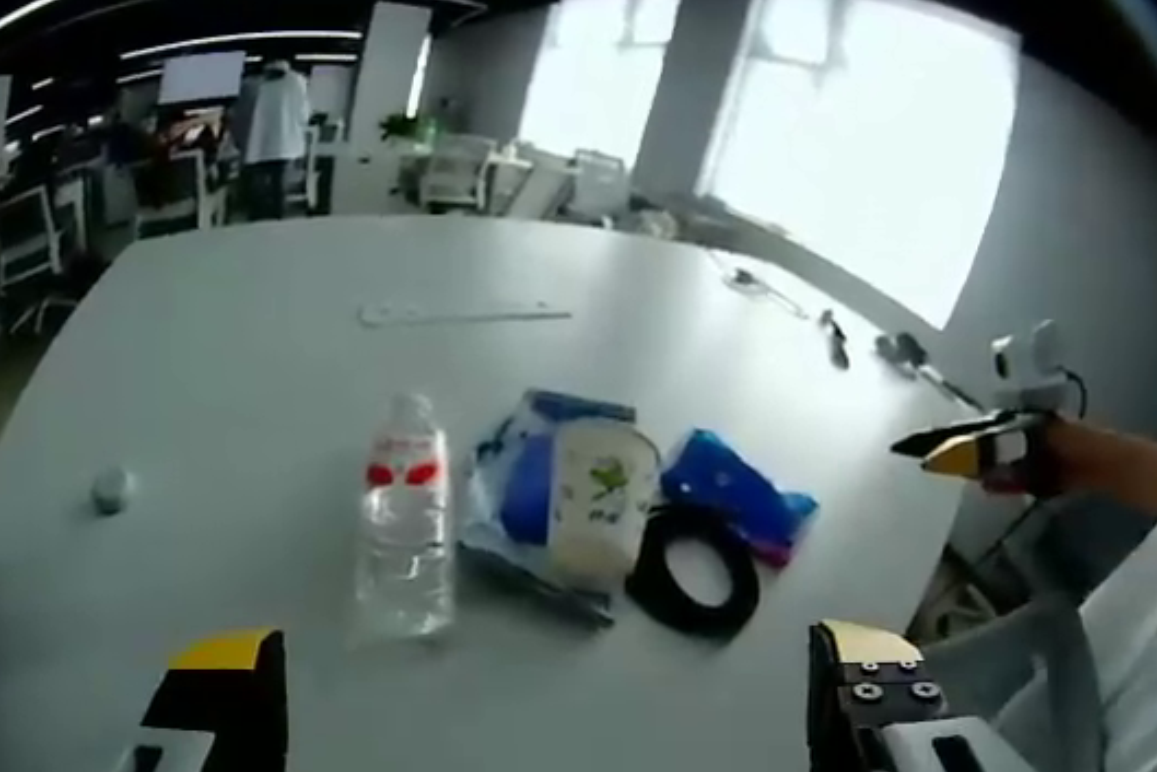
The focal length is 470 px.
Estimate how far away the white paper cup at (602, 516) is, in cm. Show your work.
Actual size ≈ 10.0 cm
Edges: (597, 587), (609, 421)
Size in the image = √((609 - 597)² + (587 - 421)²) = 166 px
Distance from the camera = focal length · actual size / size in the image = 470 · 10.0 / 166 = 28.3 cm
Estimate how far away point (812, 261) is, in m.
1.997
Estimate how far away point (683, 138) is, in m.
2.454
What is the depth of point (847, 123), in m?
1.612
